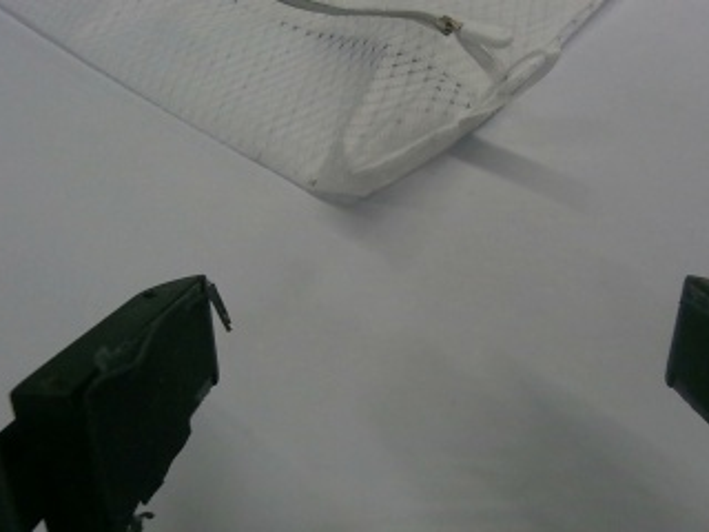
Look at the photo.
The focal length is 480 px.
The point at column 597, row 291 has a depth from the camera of 14.4 centimeters.
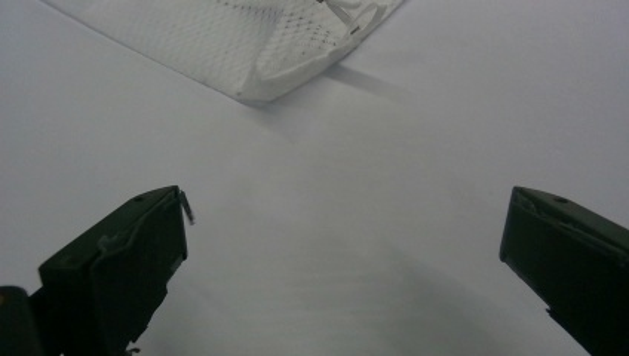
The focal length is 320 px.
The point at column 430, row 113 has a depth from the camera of 17.4 centimeters.
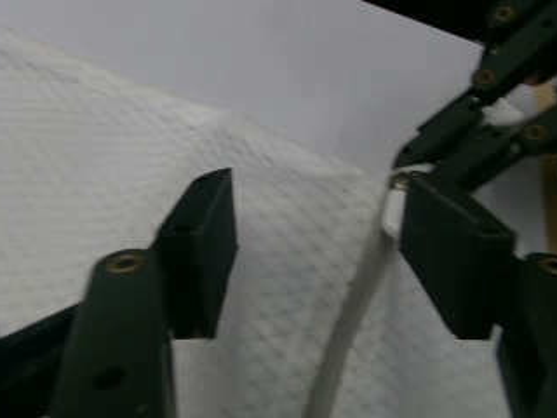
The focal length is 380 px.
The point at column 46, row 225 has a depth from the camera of 14.7 centimeters.
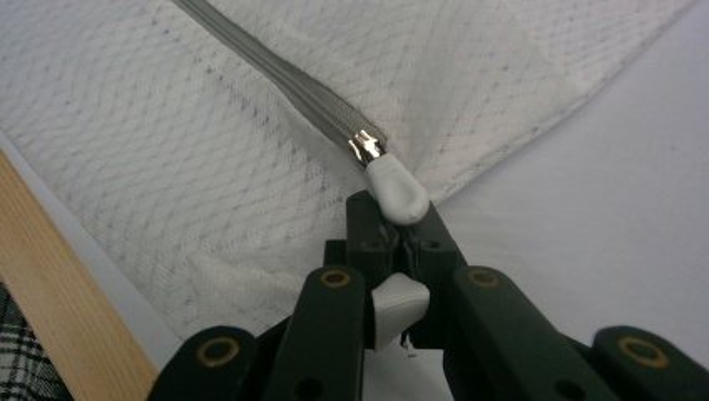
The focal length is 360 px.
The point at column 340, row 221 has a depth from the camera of 11.8 centimeters.
